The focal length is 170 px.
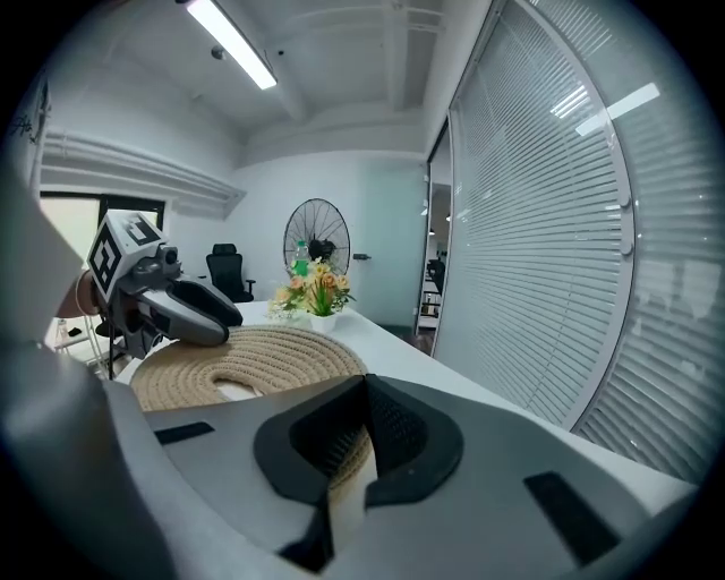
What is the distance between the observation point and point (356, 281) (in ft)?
7.367

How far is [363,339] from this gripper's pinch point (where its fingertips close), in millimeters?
310

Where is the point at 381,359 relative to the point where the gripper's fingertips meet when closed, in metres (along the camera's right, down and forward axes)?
(0.042, 0.083, 0.223)

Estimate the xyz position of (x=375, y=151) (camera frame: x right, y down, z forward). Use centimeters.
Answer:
(15.6, -189.7, 192.3)

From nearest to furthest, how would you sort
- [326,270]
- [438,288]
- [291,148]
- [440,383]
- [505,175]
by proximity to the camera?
[440,383], [326,270], [505,175], [438,288], [291,148]

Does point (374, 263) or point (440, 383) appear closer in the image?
point (440, 383)

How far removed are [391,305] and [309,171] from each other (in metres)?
2.196

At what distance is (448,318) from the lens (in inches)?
45.68

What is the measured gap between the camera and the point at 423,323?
97.23 inches

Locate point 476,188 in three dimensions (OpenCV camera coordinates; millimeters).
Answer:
(643, -593, 790)

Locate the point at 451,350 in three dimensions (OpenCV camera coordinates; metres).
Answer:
(0.582, 0.390, 1.036)

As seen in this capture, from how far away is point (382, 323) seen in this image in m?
2.311

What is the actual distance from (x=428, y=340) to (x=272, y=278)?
7.906 feet

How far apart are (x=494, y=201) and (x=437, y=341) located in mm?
1068

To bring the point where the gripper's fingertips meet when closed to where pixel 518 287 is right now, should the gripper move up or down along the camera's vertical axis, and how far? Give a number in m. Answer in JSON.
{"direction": "up", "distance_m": 0.071}

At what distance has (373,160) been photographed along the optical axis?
1.947 meters

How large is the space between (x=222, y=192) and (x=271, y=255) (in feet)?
4.521

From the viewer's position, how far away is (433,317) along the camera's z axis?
2.545 meters

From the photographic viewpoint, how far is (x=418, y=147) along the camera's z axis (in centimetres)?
184.8

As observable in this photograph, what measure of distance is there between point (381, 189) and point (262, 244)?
6.163ft

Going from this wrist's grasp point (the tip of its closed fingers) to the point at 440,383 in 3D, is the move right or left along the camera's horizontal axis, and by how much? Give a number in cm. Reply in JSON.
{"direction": "right", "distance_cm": 13.9}

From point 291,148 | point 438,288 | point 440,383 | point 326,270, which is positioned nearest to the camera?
point 440,383

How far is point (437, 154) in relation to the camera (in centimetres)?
160.2

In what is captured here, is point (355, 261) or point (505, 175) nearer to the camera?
point (505, 175)

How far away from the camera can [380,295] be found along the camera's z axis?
2.246m

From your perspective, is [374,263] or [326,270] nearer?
[326,270]

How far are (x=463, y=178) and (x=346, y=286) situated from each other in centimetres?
114.4
